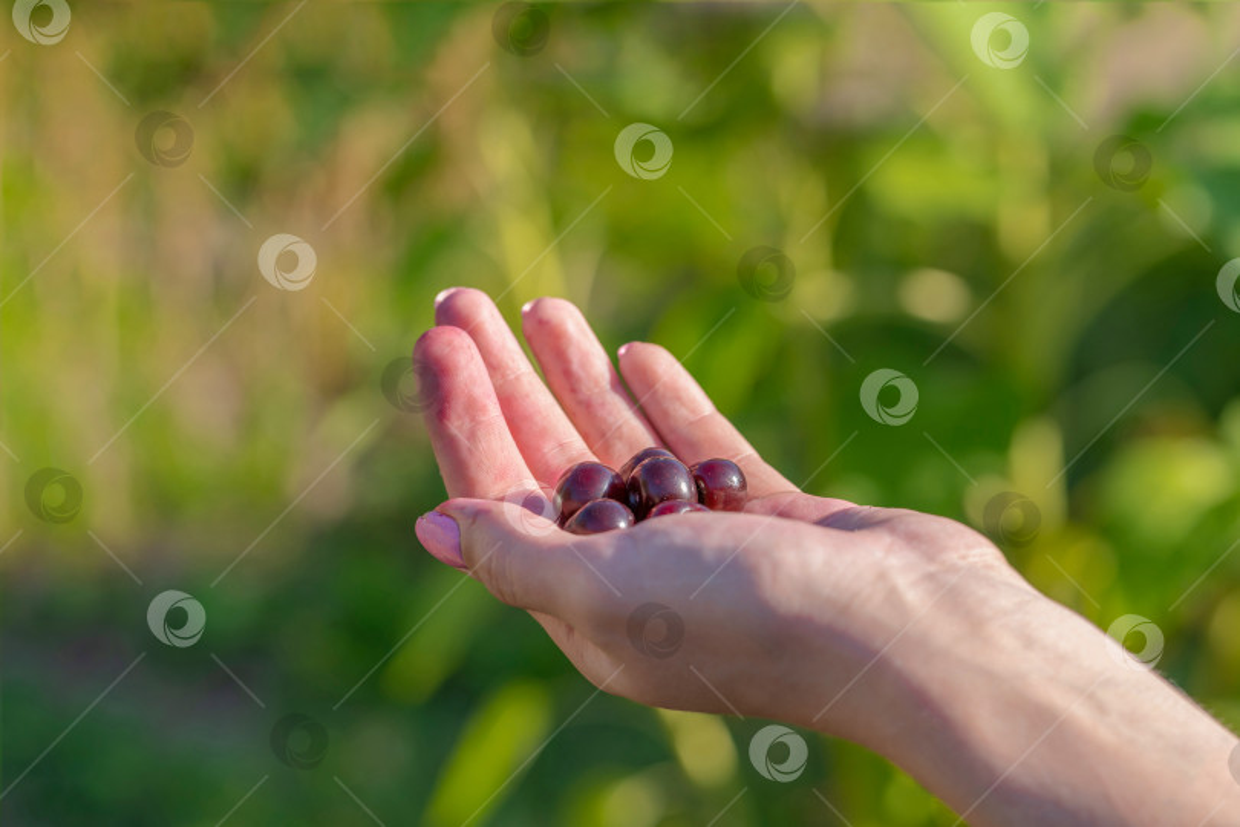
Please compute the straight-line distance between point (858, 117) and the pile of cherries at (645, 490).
I'd say 18.6 centimetres.
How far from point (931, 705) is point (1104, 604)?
Roughly 16.3 centimetres in a straight line.
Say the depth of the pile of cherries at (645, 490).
Somewhere near 53.8 centimetres.
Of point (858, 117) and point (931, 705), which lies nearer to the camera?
Point (931, 705).
